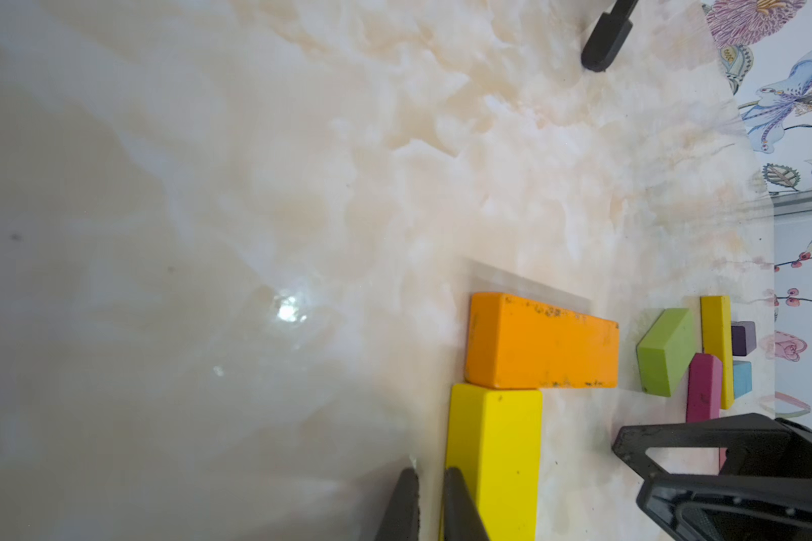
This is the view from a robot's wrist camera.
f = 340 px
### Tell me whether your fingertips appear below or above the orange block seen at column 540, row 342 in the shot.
below

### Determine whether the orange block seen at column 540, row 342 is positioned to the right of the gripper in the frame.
yes

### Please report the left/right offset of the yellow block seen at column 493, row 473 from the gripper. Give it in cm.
right by 1.8 cm

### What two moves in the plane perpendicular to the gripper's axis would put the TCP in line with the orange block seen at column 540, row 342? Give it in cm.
right by 3.7 cm and up by 2.2 cm

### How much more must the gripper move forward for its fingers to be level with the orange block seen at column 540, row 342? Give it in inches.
1.4 in

